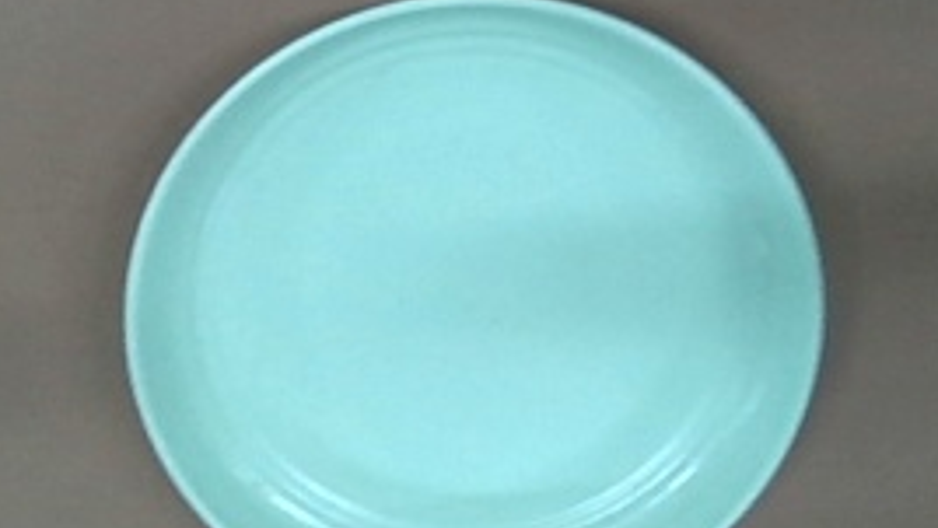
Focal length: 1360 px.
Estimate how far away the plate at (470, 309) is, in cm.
38.7
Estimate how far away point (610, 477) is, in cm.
41.8
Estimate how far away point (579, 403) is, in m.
0.414
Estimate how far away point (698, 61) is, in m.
0.390
